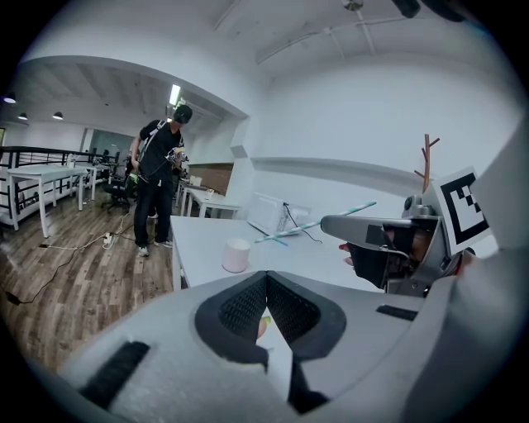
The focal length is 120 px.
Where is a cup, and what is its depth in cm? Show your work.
Pixel: (235, 256)
Opposite edges: (223, 253), (248, 256)
Size in the image = sqrt((248 - 223)^2 + (256 - 253)^2) = 25 px
Real size ≈ 7.8 cm
Depth = focal length * real size / size in the image = 120 * 7.8 / 25 = 37.4 cm
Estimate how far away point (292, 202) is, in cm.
142.5
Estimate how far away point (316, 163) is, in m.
1.25
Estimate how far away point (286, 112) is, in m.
1.43
